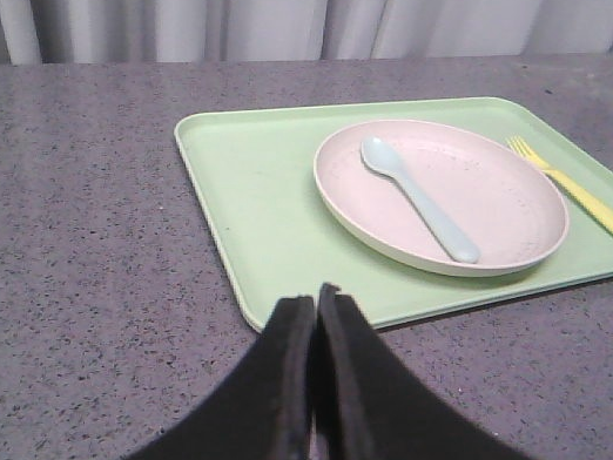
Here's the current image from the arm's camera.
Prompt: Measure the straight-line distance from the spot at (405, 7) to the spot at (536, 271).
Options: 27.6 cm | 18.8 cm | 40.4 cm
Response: 40.4 cm

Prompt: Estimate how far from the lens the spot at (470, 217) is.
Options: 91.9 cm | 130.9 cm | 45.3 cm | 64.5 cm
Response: 45.3 cm

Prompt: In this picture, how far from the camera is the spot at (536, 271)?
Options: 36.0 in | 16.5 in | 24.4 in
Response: 16.5 in

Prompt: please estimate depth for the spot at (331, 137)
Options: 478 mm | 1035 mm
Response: 478 mm

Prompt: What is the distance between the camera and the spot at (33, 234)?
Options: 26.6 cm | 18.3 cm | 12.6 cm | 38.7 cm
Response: 38.7 cm

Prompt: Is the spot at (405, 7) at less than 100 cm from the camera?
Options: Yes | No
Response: Yes

